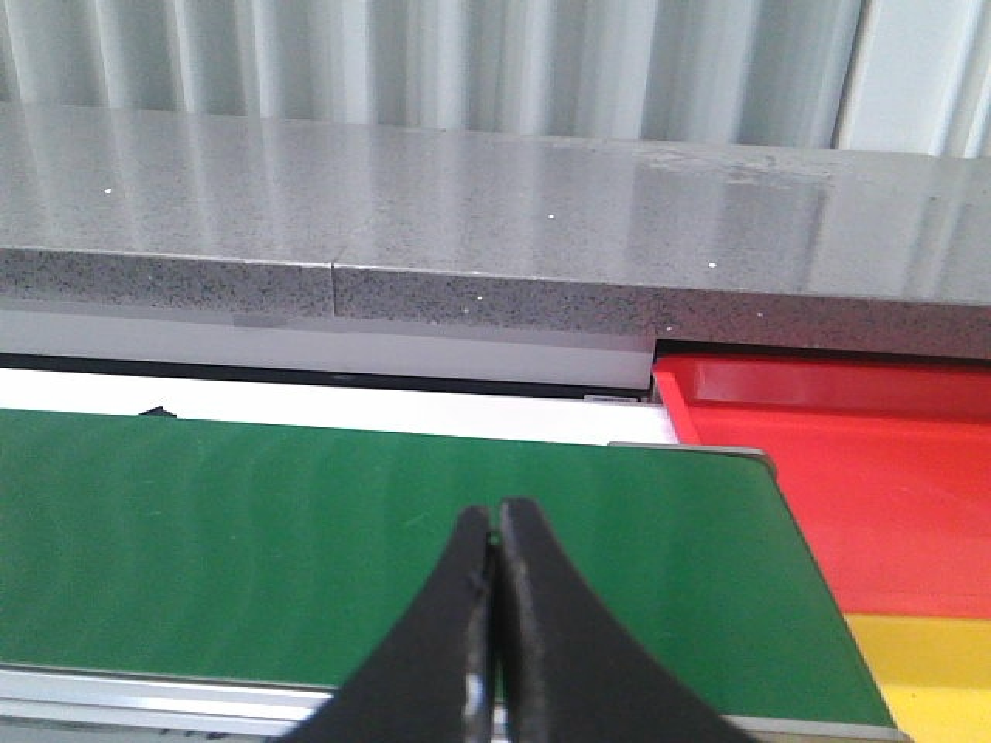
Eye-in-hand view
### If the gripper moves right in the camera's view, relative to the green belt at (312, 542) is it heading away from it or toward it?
away from it

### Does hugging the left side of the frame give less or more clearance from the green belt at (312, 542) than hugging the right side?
less

